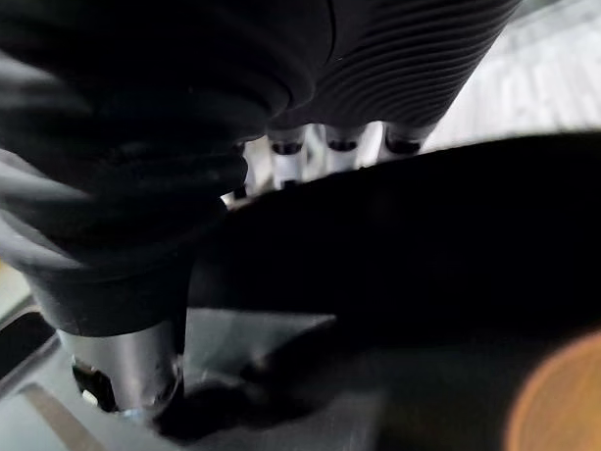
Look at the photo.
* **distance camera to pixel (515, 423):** 6.8 cm
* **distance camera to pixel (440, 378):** 8.1 cm
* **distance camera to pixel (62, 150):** 4.5 cm
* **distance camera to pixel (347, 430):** 7.6 cm
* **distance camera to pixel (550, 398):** 7.1 cm
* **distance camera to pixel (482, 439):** 6.8 cm
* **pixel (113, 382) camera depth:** 7.1 cm
